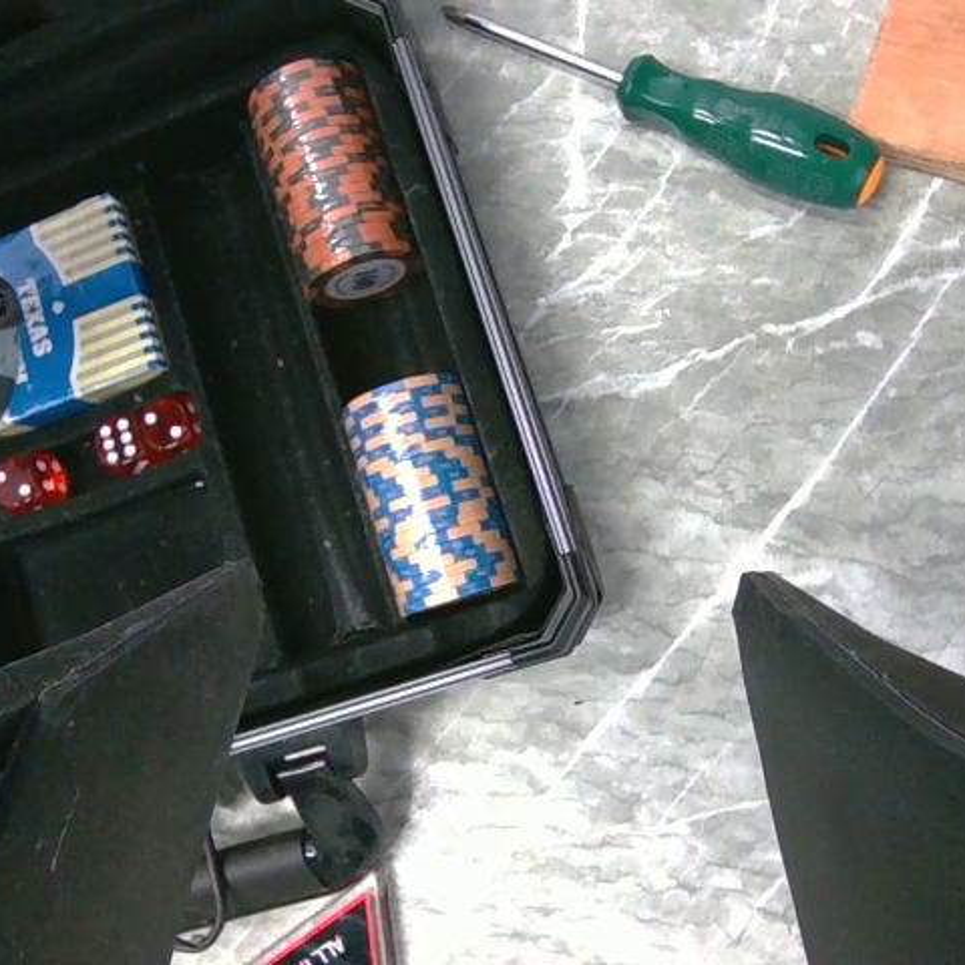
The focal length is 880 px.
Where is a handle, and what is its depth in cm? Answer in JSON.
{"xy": [785, 141], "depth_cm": 26.7}
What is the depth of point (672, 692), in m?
0.29
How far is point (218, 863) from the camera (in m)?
0.28
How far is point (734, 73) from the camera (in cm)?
29.5
